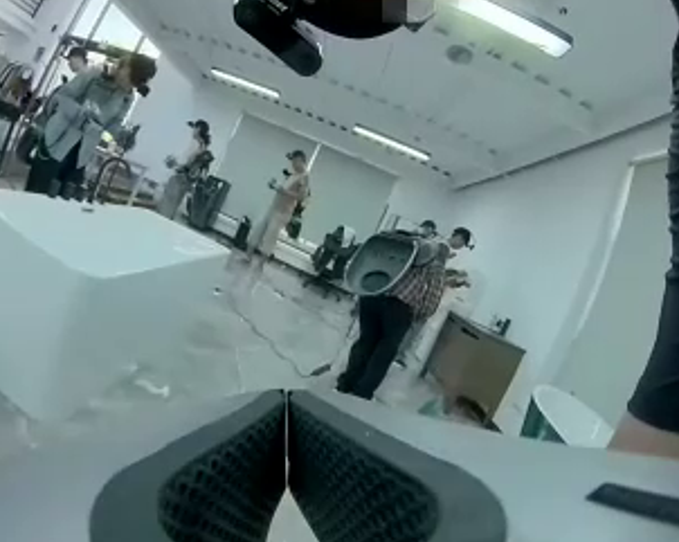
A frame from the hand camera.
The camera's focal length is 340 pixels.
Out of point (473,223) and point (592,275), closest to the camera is point (592,275).
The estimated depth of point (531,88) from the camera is 2.58m.
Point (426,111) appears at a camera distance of 4.08m.
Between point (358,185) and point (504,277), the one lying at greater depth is point (358,185).
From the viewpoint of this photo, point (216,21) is 3.42m away.
